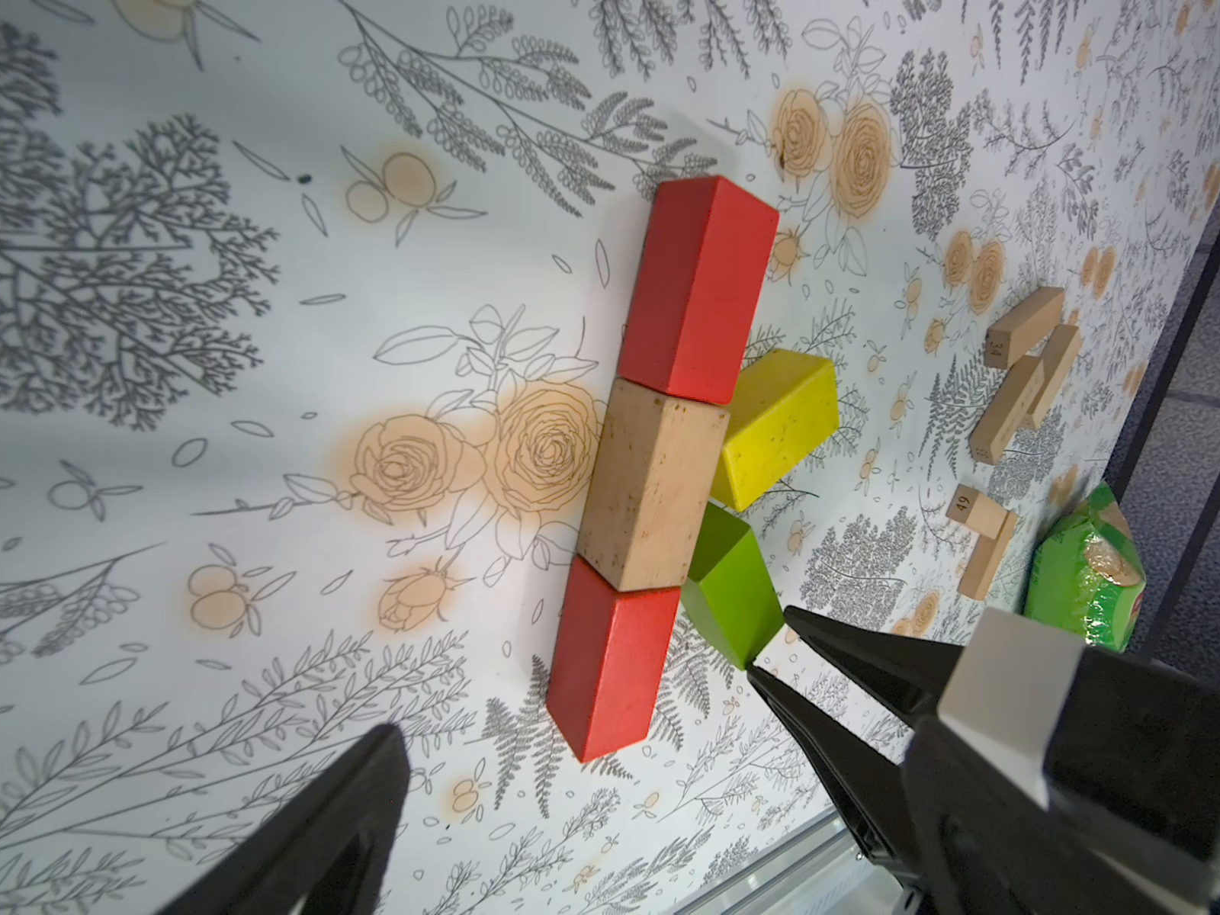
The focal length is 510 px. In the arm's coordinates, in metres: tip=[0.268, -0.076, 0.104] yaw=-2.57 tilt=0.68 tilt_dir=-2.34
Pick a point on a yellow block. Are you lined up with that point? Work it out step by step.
Yellow block: at (776, 428)
Where the gripper would land if lowered vertically: (476, 551)
Gap right in the picture ≈ 0.100 m
Gap up in the picture ≈ 0.027 m
Picture right, in the arm's axes = (cos(yaw), sin(yaw)) = (cos(-2.57), sin(-2.57)) = (-0.841, -0.541)
Picture up, in the arm's axes = (-sin(yaw), cos(yaw)) = (0.541, -0.841)
Move = gap right × picture right + gap up × picture up = 0.100 × (-0.841, -0.541) + 0.027 × (0.541, -0.841) = (-0.069, -0.077) m
Target = tip + move = (0.268, -0.076) + (-0.069, -0.077) = (0.199, -0.153) m
Length of the move = √((-0.069)² + (-0.077)²) = 0.103 m
Lined up (within 0.02 m)? 0.103 ≥ 0.02, so no
